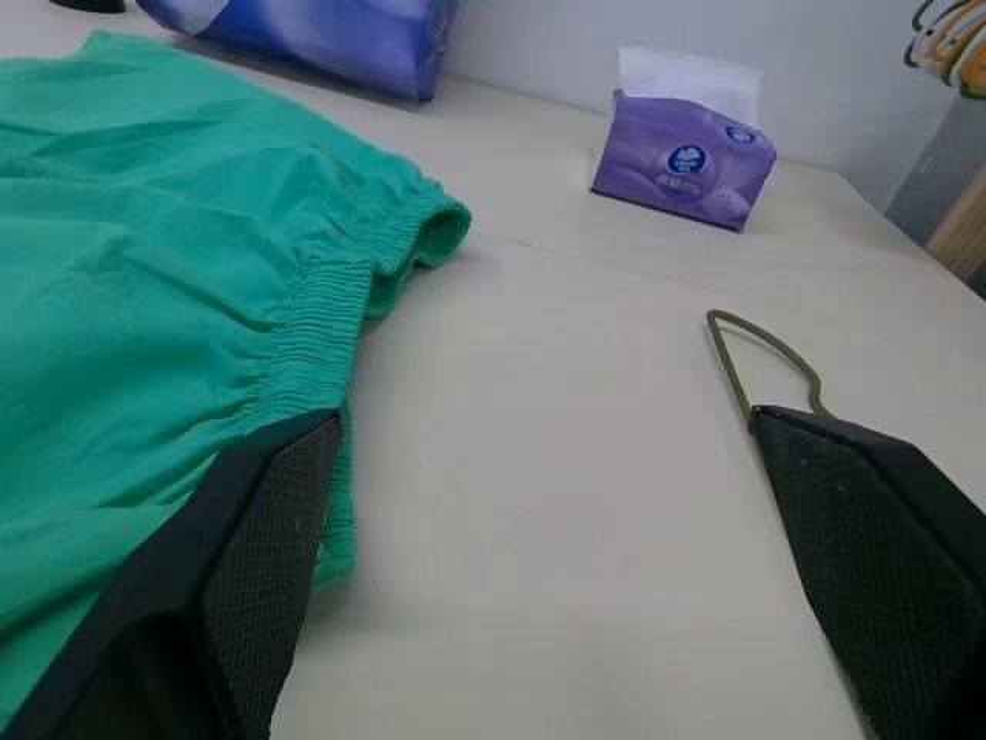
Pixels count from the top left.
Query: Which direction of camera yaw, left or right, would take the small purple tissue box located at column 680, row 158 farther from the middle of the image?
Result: left
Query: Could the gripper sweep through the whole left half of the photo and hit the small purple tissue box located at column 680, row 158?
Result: no
